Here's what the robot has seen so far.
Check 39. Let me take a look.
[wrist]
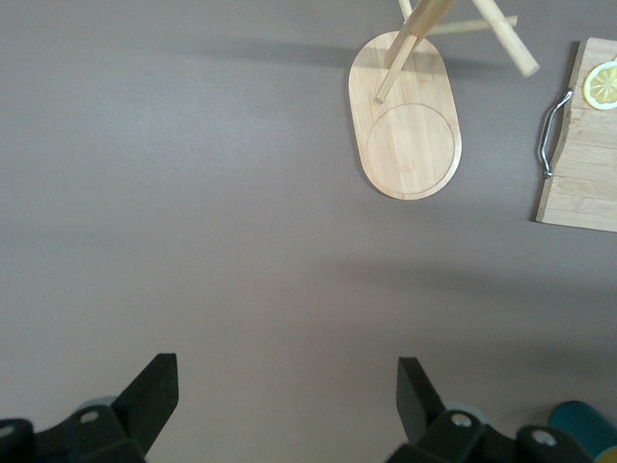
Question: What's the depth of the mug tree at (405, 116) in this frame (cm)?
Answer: 49.9

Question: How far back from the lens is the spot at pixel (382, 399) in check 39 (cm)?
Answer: 59.1

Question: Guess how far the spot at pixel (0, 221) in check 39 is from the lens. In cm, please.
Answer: 54.7

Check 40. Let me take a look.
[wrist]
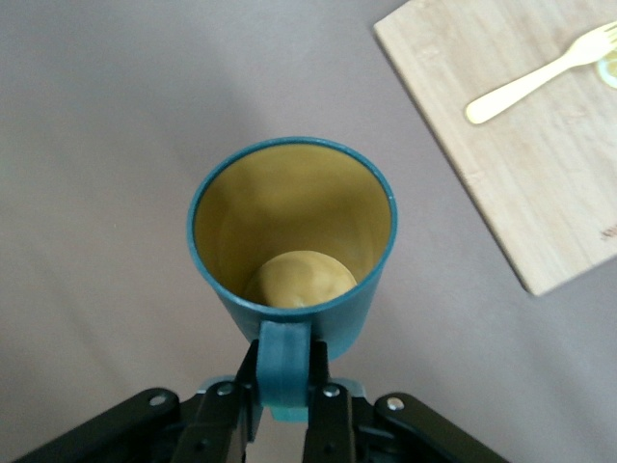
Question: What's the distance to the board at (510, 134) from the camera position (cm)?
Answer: 37.4

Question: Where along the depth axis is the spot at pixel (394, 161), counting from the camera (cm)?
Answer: 40.3

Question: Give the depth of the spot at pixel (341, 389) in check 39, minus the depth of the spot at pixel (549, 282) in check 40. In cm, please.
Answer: 19.8

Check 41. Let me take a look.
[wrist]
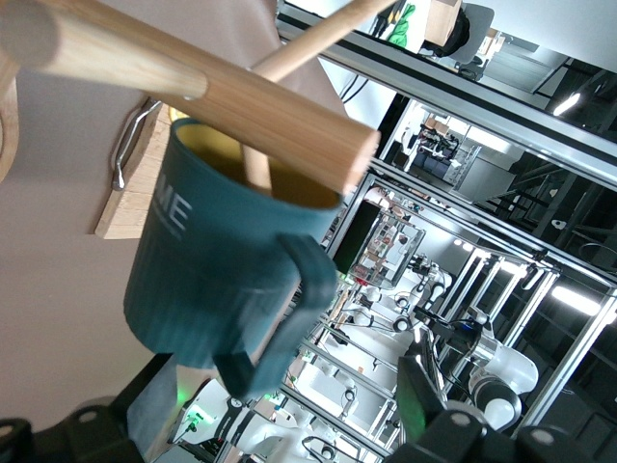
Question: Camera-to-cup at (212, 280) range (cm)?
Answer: 14.1

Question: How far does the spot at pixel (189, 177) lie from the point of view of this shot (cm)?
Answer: 12.9

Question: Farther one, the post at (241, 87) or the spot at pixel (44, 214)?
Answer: spot at pixel (44, 214)

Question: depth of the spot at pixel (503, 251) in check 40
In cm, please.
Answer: 39.8

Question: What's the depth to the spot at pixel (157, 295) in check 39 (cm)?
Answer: 56.5

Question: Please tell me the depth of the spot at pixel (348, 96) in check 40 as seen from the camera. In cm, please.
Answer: 40.0

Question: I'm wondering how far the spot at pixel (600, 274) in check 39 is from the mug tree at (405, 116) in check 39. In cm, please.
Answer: 37.1

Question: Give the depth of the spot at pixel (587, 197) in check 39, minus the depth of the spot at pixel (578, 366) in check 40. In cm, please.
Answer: 9.9

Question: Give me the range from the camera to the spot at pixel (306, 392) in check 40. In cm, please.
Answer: 12.6

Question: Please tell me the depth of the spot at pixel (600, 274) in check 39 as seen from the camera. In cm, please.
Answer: 54.4

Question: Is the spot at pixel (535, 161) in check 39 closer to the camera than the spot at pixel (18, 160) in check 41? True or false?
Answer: False.

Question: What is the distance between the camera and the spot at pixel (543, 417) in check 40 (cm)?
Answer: 41.9

